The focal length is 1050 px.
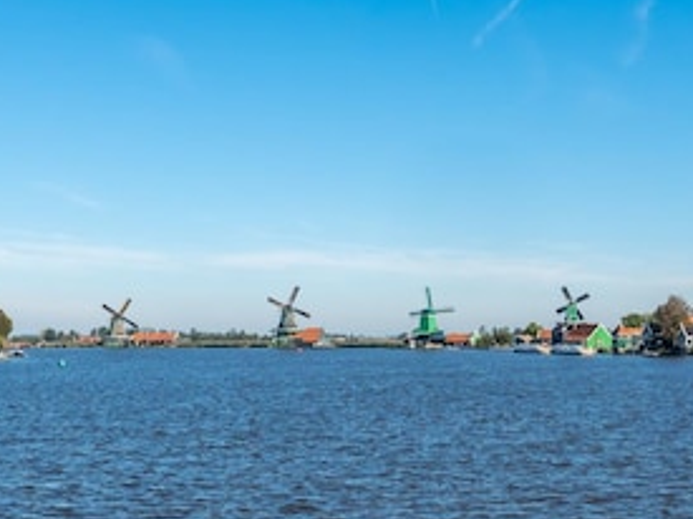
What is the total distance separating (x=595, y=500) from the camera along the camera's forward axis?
111 ft

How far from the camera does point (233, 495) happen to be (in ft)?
113

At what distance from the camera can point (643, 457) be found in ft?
148

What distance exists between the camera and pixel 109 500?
33404 millimetres

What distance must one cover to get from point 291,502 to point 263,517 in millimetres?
2757

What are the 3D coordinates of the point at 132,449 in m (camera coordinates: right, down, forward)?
(-9.85, 8.79, 48.03)

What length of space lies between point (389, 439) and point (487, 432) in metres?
6.83

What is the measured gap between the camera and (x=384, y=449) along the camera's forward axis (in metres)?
48.5

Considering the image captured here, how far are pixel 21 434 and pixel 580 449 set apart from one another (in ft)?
95.3

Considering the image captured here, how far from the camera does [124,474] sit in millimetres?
39270

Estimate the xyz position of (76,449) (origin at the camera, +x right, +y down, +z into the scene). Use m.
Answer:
(-12.42, 8.80, 48.08)

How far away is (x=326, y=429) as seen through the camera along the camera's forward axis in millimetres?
58699

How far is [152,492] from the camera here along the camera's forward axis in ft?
115

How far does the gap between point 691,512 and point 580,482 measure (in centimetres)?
637

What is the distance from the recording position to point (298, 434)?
55.4 meters

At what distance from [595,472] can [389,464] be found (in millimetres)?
8180

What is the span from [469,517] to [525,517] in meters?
1.61

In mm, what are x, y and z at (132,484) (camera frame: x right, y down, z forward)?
(-7525, 7948, 36689)
